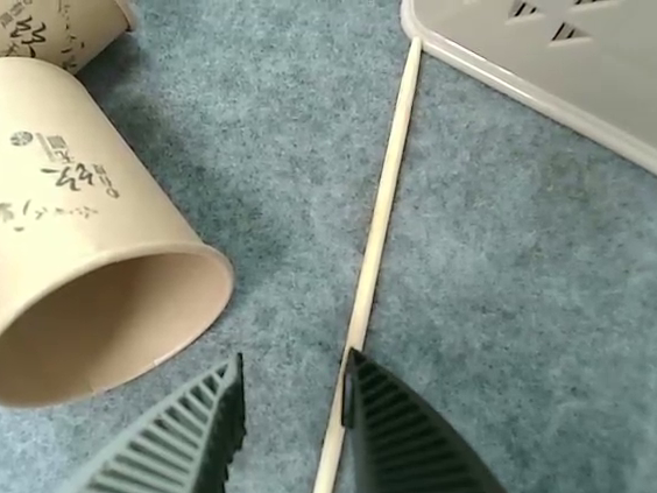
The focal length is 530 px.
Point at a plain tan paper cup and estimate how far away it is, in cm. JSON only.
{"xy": [78, 238], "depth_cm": 10.8}
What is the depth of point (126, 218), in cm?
11.4
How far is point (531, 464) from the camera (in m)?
0.148
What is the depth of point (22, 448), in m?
0.157
